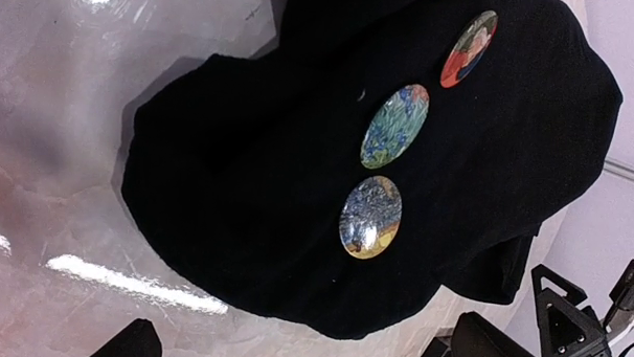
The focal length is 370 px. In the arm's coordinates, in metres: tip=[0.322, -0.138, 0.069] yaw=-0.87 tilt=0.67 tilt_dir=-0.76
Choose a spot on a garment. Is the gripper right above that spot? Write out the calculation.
Garment: at (244, 168)
Going straight down, the gripper lands at: (236, 278)
Error right in the image: about 0.007 m
Error up in the image: about 0.038 m
Image right, in the arm's axes = (cos(yaw), sin(yaw)) = (cos(-0.87), sin(-0.87)) = (0.645, -0.764)
Image up, in the arm's axes = (-sin(yaw), cos(yaw)) = (0.764, 0.645)
Move = error right * image right + error up * image up = 0.007 * (0.645, -0.764) + 0.038 * (0.764, 0.645) = (0.034, 0.019) m
Target = tip + move = (0.322, -0.138) + (0.034, 0.019) = (0.356, -0.119) m
Length of the move = sqrt(0.034^2 + 0.019^2) = 0.039 m
Lined up (within 0.02 m)? 0.039 >= 0.02, so no
